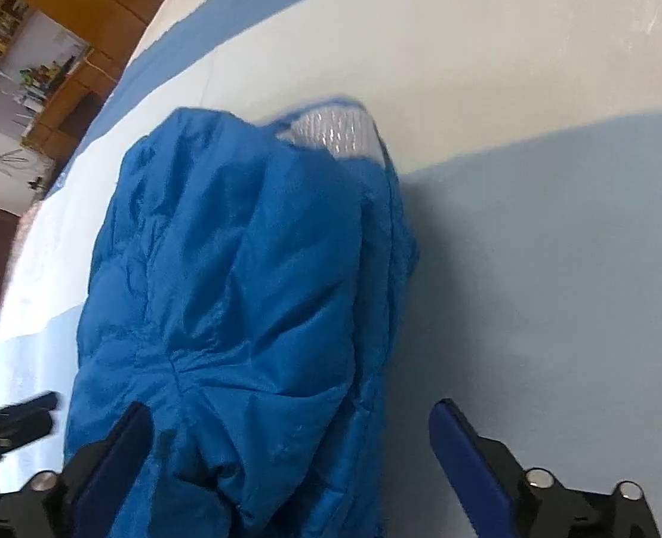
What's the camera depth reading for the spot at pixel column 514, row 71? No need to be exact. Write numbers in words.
eight inches
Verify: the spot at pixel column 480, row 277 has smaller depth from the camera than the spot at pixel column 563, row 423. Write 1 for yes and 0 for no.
0
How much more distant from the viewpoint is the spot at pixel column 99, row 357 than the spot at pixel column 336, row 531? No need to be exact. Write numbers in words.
two inches
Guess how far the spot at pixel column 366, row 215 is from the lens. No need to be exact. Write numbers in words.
five inches
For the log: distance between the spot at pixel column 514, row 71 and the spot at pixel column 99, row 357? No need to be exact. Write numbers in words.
twelve inches
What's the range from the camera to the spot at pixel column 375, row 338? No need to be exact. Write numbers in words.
five inches
